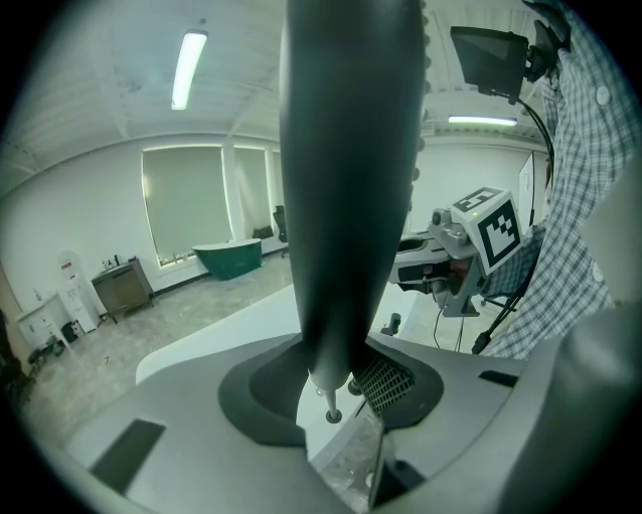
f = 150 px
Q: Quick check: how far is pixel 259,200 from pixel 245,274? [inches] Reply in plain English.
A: Straight-line distance, pixel 259,200 to pixel 245,274: 72.7 inches.
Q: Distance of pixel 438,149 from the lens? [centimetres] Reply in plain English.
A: Looking through the camera, pixel 438,149 is about 254.9 centimetres away.
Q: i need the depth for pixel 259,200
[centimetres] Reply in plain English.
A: From where the picture was taken, pixel 259,200 is about 349.1 centimetres away.
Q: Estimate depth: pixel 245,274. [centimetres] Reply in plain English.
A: Along the camera's viewing axis, pixel 245,274 is 285.6 centimetres out.
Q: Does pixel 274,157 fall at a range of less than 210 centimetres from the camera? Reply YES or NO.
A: NO
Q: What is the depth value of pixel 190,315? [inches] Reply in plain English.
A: From the lens, pixel 190,315 is about 65.1 inches away.
